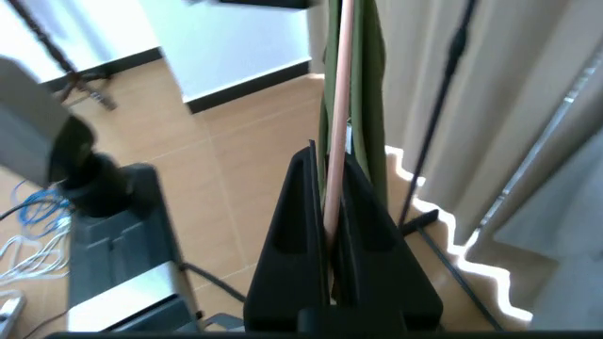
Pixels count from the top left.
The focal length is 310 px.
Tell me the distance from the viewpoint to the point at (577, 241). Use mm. 515 millimetres.
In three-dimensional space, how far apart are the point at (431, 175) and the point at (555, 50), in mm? 643 millimetres.
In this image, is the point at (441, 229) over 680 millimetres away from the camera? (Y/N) Y.
